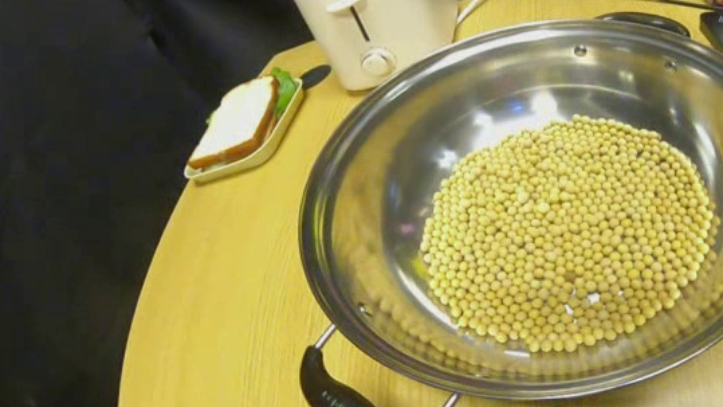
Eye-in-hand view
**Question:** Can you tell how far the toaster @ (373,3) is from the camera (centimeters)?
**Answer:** 36.4

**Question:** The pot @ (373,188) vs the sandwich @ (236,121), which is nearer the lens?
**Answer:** pot

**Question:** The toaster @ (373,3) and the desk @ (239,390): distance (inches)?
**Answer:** 14.5

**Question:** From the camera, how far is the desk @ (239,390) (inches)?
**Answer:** 10.8

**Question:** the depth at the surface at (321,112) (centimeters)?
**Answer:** 47.3

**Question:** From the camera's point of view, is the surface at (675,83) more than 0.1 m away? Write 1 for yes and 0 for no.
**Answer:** 1

